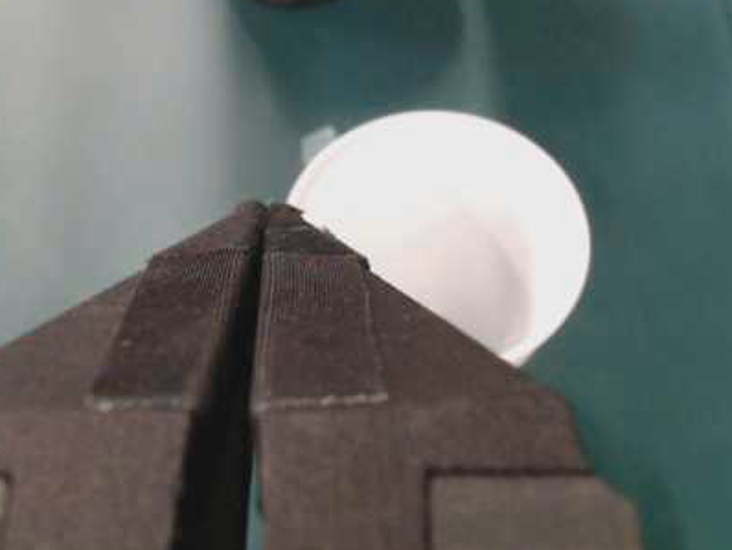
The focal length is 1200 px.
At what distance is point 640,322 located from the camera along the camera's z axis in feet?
1.24

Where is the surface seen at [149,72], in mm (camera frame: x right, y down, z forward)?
(-77, -72, 423)

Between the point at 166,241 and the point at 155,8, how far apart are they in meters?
0.10

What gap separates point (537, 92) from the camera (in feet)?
1.38

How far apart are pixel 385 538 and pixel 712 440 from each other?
30.2cm

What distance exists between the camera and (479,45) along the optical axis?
42.9 centimetres

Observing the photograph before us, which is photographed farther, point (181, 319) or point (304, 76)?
point (304, 76)

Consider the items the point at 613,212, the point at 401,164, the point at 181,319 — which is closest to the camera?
the point at 181,319

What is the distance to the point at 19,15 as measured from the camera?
0.43 metres

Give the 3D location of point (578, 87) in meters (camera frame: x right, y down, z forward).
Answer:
(0.074, -0.066, 0.421)

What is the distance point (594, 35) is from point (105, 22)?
178 millimetres

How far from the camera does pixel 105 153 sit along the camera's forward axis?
0.41 meters

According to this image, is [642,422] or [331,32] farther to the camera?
[331,32]

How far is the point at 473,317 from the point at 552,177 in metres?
0.06

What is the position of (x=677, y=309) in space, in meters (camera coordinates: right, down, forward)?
(0.098, 0.011, 0.379)

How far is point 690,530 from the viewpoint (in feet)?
1.13

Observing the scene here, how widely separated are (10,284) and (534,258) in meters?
0.17

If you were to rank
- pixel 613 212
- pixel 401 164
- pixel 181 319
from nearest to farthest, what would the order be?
pixel 181 319
pixel 401 164
pixel 613 212

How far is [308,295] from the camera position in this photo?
0.365 ft

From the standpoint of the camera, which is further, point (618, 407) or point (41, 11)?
point (41, 11)

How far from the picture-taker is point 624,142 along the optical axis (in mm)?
409

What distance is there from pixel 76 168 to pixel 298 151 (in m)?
0.08

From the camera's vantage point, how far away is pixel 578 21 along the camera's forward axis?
0.43 metres
